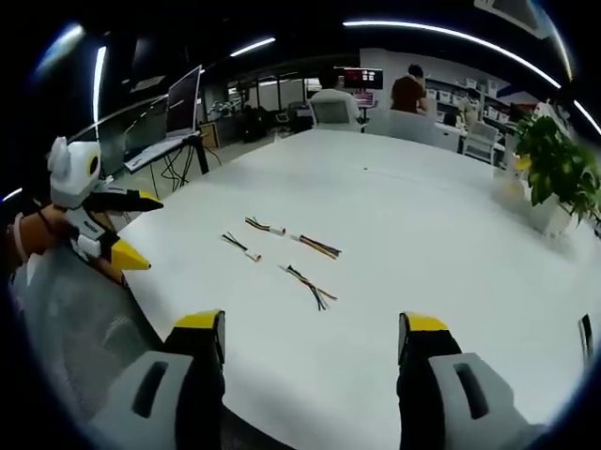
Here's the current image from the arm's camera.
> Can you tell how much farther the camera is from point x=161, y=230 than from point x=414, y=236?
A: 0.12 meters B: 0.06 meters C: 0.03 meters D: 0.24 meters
B: 0.06 meters
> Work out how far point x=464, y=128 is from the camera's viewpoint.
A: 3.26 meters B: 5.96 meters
A: 3.26 meters
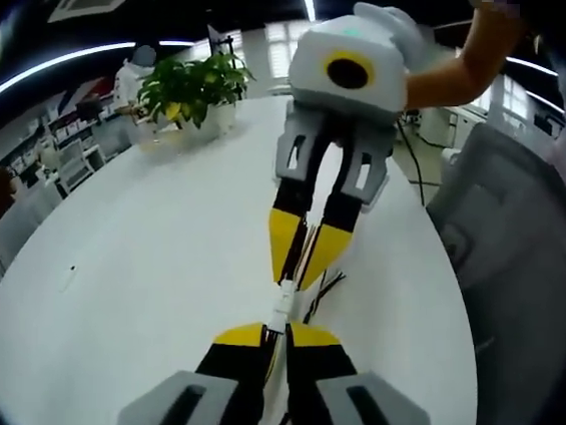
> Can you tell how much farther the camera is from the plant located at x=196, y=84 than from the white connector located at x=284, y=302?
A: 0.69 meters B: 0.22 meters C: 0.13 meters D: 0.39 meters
D: 0.39 meters
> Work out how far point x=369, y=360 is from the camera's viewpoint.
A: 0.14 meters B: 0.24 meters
A: 0.14 meters
